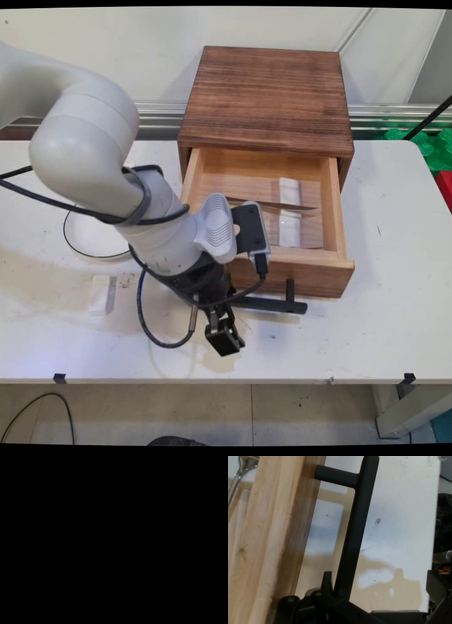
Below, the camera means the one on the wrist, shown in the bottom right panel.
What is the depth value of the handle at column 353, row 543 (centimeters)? 16.3 cm from the camera.
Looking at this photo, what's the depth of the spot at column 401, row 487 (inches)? It's 10.5 in away.
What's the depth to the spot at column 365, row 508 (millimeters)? 163 mm or so.
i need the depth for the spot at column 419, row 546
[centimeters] Depth: 26.0 cm.
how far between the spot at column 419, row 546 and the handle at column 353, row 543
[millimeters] They're about 130 mm apart.
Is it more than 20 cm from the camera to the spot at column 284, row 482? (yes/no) No.
